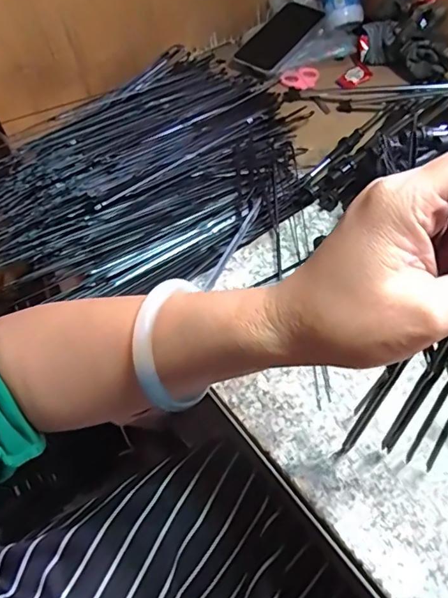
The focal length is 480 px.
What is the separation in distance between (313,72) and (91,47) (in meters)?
0.326

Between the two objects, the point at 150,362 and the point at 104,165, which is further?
the point at 104,165

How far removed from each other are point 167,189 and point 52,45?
0.928ft

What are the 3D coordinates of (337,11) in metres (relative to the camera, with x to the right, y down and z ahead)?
(0.178, -0.450, 0.714)

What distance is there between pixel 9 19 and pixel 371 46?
0.509 m

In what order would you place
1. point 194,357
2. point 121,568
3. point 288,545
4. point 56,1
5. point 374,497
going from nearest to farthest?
1. point 194,357
2. point 374,497
3. point 121,568
4. point 288,545
5. point 56,1

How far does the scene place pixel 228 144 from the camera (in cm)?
55.7

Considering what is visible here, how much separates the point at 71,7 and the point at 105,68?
11.1 centimetres

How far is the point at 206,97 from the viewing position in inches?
23.51

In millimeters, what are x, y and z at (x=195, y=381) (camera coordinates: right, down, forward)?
(-15, 43, 258)

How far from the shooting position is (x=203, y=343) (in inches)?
8.95

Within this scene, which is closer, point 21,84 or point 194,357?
point 194,357

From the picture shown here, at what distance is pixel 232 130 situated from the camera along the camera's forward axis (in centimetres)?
56.9

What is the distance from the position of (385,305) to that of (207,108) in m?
0.483

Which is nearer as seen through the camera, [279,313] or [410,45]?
[279,313]

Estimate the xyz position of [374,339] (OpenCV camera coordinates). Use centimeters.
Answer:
(5.8, 1.5, 18.6)

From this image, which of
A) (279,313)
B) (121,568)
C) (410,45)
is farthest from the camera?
(410,45)

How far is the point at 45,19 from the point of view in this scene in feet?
1.871

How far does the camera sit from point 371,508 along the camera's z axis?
14.00 inches

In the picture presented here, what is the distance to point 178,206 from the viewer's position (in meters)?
0.516

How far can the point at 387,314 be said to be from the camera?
18.2cm

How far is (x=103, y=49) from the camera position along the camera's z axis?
0.655 meters

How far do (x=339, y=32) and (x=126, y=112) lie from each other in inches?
15.52
